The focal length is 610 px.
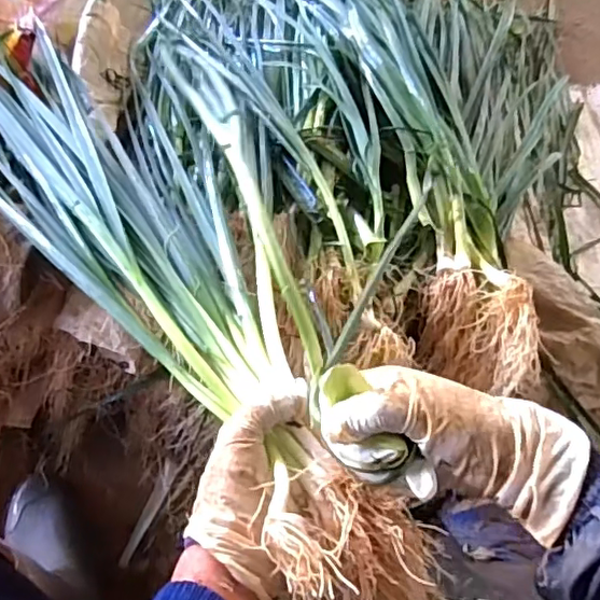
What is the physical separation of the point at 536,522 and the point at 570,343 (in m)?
0.38

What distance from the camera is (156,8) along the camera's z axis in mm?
984

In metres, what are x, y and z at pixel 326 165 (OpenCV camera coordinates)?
(0.027, -0.145, 0.667)

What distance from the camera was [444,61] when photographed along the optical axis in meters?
0.88

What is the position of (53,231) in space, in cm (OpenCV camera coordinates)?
(-24.0, -6.7, 56.9)

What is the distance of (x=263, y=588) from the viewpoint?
0.36 metres

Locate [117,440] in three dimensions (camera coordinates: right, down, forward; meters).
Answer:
(-0.220, 0.169, 0.708)

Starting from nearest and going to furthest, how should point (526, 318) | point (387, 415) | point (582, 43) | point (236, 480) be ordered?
point (387, 415)
point (236, 480)
point (526, 318)
point (582, 43)

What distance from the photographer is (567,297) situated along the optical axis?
0.70 metres

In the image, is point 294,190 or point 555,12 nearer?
point 294,190

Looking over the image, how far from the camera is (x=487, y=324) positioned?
60.5 cm

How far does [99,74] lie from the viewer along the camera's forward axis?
2.513ft

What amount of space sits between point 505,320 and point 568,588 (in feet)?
1.00

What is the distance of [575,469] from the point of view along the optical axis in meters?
0.34

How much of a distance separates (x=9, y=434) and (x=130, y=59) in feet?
1.75

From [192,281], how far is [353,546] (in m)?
0.24

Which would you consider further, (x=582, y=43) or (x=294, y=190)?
(x=582, y=43)

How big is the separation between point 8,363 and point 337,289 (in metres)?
0.39

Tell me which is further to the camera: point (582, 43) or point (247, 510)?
point (582, 43)

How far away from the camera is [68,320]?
2.025 ft

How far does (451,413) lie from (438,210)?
355mm

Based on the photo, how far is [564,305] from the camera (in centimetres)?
69.4

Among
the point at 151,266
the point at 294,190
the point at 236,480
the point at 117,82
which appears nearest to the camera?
the point at 236,480
